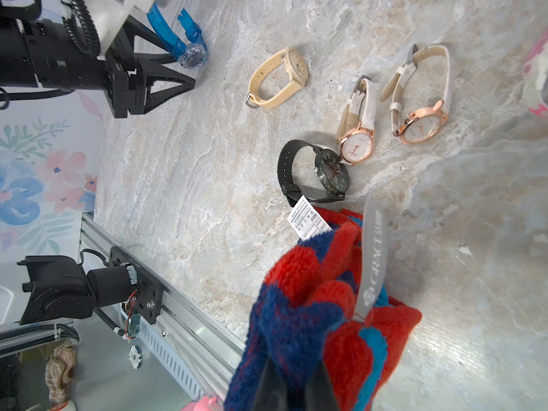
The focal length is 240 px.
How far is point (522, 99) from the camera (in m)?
0.16
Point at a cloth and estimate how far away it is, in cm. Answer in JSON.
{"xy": [302, 331], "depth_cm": 7.3}
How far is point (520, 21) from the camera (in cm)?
16.4
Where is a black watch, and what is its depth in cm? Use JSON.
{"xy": [331, 170], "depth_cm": 21.6}
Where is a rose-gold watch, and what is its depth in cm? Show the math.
Position in the image: (425, 121)
Opposite edges: (416, 46), (416, 142)
Size in the image = 142 - 46 = 96 px
Real size: about 7.4 cm
Depth = focal length * real size / size in the image = 240 * 7.4 / 96 = 18.5 cm
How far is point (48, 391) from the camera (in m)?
0.64
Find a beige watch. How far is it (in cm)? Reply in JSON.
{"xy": [287, 55], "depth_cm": 24.0}
